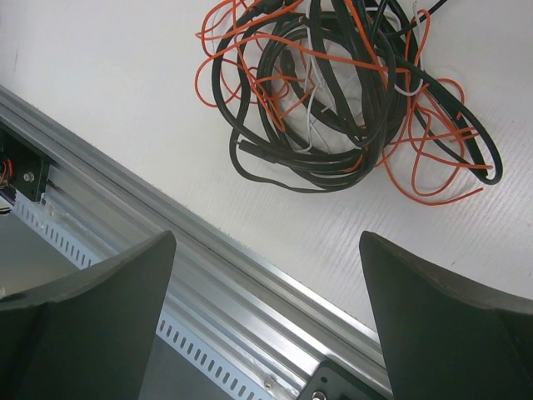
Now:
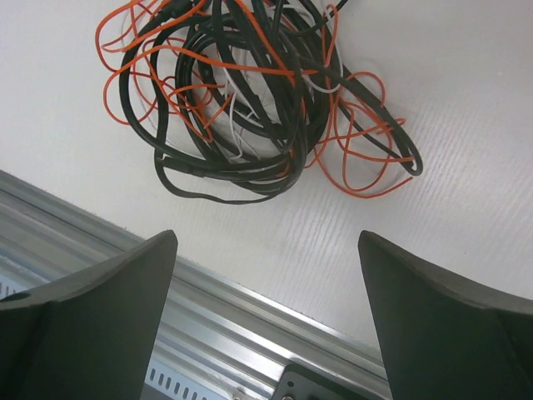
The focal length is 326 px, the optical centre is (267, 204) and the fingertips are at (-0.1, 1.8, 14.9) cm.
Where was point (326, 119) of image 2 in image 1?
[401, 122]
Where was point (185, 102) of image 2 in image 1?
[263, 92]
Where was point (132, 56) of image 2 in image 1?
[225, 44]
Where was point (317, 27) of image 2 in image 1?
[403, 32]
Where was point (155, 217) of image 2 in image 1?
[215, 200]
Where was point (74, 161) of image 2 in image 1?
[150, 138]
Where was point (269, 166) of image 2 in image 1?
[340, 160]
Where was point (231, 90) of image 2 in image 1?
[310, 85]
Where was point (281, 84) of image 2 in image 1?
[372, 79]
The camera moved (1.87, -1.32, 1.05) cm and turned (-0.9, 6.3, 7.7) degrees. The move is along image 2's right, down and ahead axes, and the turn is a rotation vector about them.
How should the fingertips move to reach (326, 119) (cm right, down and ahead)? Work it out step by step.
In image 1: (401, 122)
Lens distortion: small
Corrected for the turn = (401, 122) rotated by (0.9, -6.3, -7.7) degrees = (349, 105)
Parallax in x = 349 - 326 = 23 px
Pixels from centre = 349 - 267 = 82 px
Depth = (focal length × move right - pixels from centre × move ahead) / parallax = (326 × 1.87 - 82 × 1.05) / 23 = (609.62 - 86.1) / 23 = 523.52 / 23 = 22.8 cm
Right of the camera = (x - centre x) × depth / focal length = (326 - 267) × 22.8 / 326 = 4.1 cm
Down from the camera = (y - centre y) × depth / focal length = (119 - 204) × 22.8 / 326 = -5.9 cm
From the fingertips = (right, down, depth) - fingertips = (4.1, -5.9, 22.8) - (-0.1, 1.8, 14.9) = (4.2, -7.7, 7.9) cm
If I closed now, would that point be between the fingertips? no
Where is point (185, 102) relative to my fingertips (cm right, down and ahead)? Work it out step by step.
In image 1: (263, 92)
Lens distortion: small
Corrected for the turn = (263, 92) rotated by (0.9, -6.3, -7.7) degrees = (211, 89)
Parallax in x = 211 - 185 = 26 px
Pixels from centre = 211 - 267 = -56 px
Depth = (focal length × move right - pixels from centre × move ahead) / parallax = (326 × 1.87 - (-56) × 1.05) / 26 = (609.62 - (-58.8)) / 26 = 668.42 / 26 = 25.7 cm
Right of the camera = (x - centre x) × depth / focal length = (185 - 267) × 25.7 / 326 = -6.5 cm
Down from the camera = (y - centre y) × depth / focal length = (102 - 204) × 25.7 / 326 = -8.0 cm
From the fingertips = (right, down, depth) - fingertips = (-6.5, -8.0, 25.7) - (-0.1, 1.8, 14.9) = (-6.4, -9.8, 10.8) cm
If I closed now, would that point be between the fingertips? no
